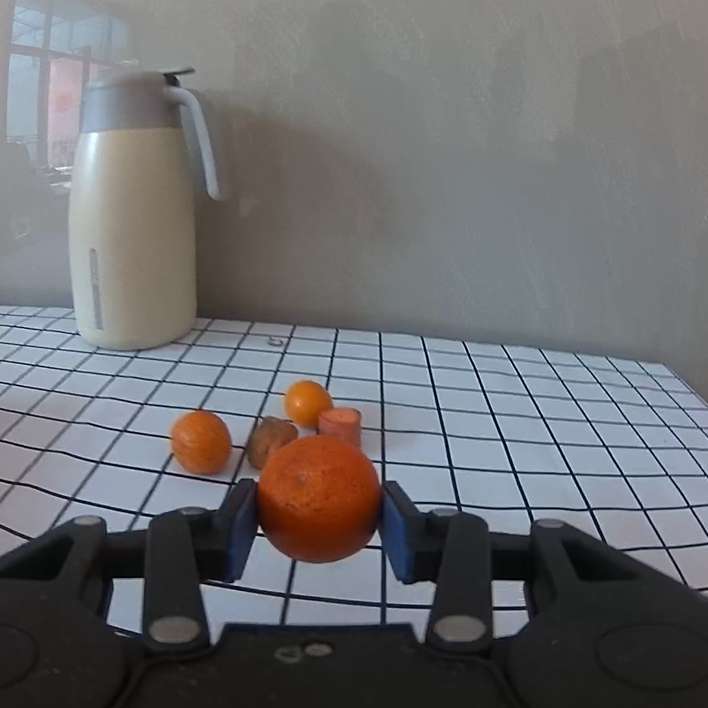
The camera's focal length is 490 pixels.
Prompt: Does the small orange fruit at pixel (202, 446) have a width larger than 8 centimetres?
Response: nope

Prompt: At what distance from the camera does the small orange fruit at pixel (202, 446) appear? Tell me briefly.
Response: Maybe 29.1 centimetres.

